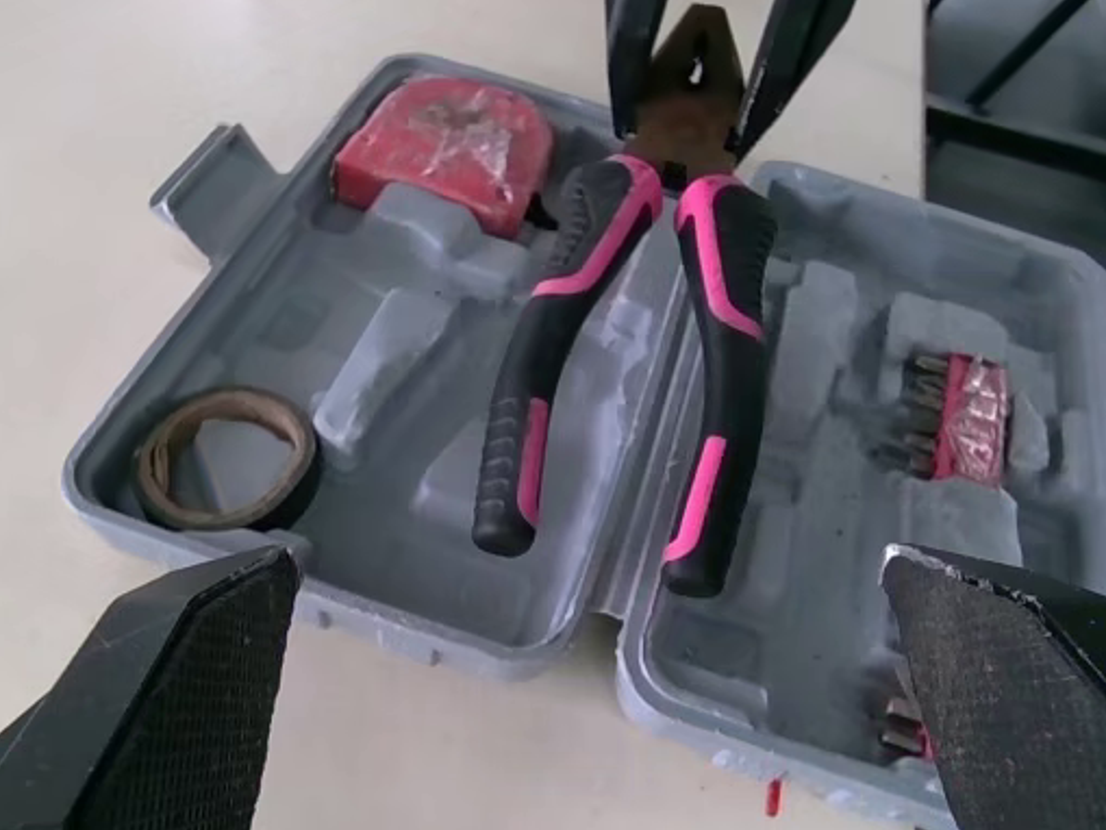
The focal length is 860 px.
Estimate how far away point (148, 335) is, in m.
0.237
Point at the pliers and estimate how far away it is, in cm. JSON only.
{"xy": [689, 127], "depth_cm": 20.7}
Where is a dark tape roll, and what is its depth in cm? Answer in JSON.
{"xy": [279, 416], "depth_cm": 21.2}
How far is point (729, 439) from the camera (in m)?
0.171
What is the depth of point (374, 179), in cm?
25.9
